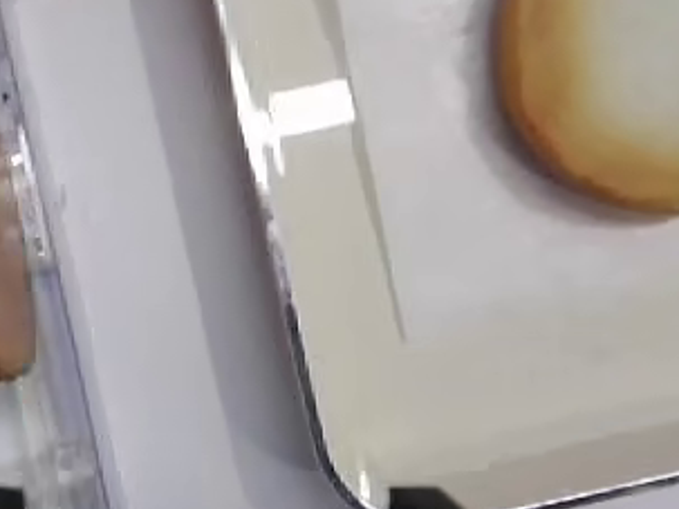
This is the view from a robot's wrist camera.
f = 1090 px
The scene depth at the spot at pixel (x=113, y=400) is 298 mm.
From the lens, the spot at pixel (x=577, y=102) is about 301 mm away.
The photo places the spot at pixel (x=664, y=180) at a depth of 303 mm.
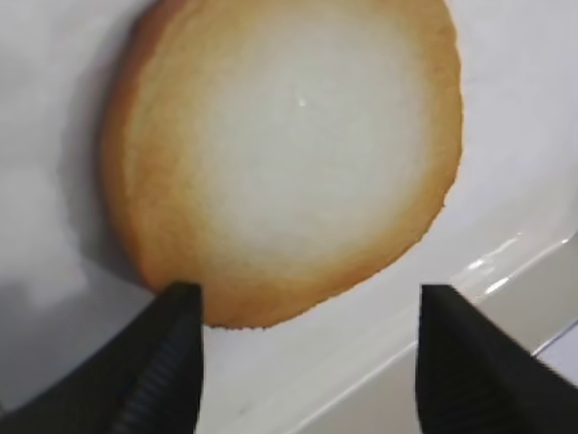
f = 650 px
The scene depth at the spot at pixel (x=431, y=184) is 182 mm.
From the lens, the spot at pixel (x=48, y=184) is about 147 mm away.
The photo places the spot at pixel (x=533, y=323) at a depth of 238 mm.
